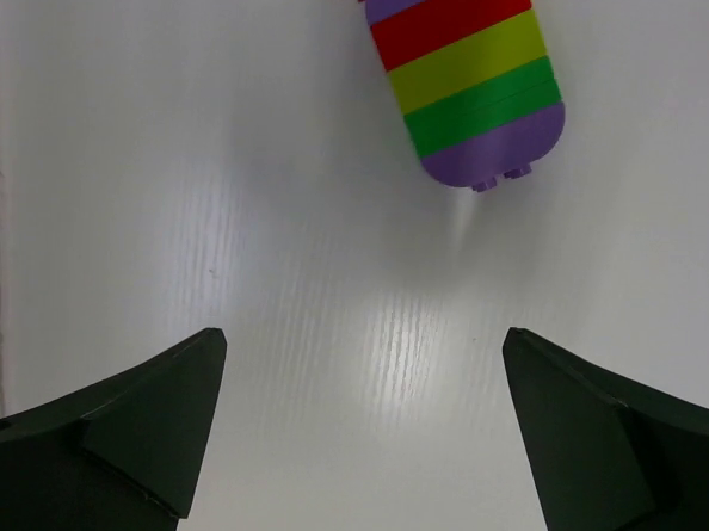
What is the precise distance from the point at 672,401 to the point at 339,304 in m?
0.179

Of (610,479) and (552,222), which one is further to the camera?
(552,222)

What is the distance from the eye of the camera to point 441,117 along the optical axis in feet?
0.648

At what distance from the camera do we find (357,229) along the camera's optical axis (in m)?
0.242

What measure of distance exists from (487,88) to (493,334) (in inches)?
4.84

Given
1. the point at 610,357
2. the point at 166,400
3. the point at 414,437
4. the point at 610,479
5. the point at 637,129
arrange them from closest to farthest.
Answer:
the point at 610,479 → the point at 166,400 → the point at 637,129 → the point at 610,357 → the point at 414,437

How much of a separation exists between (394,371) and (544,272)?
0.312 ft

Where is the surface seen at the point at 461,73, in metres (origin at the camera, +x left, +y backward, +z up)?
(-0.044, -0.193, 0.079)

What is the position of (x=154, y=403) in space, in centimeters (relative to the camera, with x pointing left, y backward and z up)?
(4.3, -10.2, -3.0)

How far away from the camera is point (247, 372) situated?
0.872 ft

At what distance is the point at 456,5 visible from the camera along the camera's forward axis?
0.618 ft

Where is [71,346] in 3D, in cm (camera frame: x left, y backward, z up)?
(16.4, -27.4, -4.7)

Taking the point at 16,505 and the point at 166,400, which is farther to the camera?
the point at 166,400

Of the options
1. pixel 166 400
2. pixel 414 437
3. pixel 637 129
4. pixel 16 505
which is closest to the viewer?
pixel 16 505

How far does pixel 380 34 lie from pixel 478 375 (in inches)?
6.87

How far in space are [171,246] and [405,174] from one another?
13.0 centimetres

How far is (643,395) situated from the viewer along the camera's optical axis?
0.089 m

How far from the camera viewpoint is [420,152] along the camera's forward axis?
20.2 centimetres

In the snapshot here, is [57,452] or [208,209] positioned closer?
[57,452]

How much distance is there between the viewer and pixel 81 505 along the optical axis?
7.6cm

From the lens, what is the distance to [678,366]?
23.8 centimetres

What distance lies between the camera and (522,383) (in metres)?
0.131

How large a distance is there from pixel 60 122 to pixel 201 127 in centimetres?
7.5
